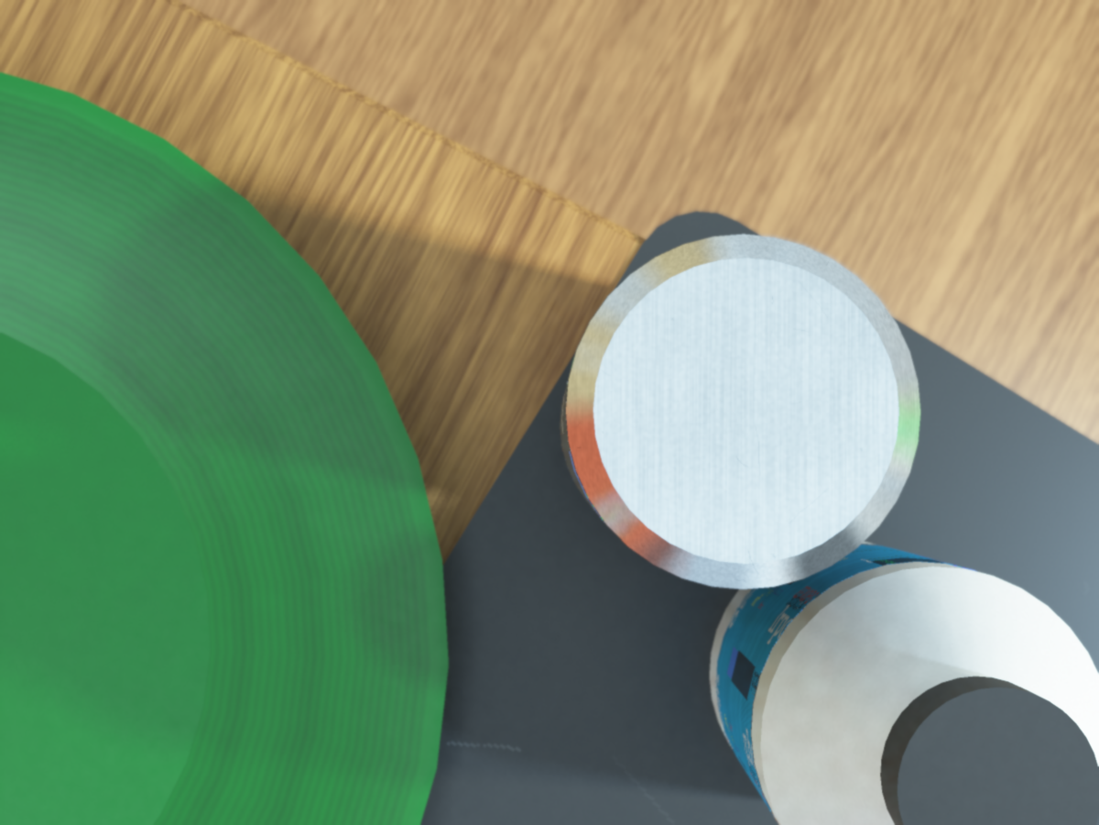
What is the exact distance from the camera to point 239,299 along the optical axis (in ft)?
1.222

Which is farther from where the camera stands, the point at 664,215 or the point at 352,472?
the point at 664,215

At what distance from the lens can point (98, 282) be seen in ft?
1.242

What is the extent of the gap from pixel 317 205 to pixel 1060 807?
0.704 ft

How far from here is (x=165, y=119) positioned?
0.390m

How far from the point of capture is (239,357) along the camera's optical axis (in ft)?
1.231

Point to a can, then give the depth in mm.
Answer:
[741, 412], 253 mm

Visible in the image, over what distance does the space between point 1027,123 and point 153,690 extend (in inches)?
29.71

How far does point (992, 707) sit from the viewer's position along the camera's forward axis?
25.2 centimetres

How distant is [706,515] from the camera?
25.3 centimetres

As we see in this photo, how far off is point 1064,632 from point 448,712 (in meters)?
0.148

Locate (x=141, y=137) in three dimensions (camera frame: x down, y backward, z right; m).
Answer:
(-0.059, -0.369, -0.087)

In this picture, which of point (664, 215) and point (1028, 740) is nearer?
point (1028, 740)

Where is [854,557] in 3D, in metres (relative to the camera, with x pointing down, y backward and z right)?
(0.028, -0.333, 0.059)

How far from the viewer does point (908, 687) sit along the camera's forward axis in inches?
10.67

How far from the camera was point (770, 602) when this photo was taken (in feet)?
1.111

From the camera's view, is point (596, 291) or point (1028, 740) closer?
point (1028, 740)

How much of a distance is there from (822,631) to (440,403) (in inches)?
5.00
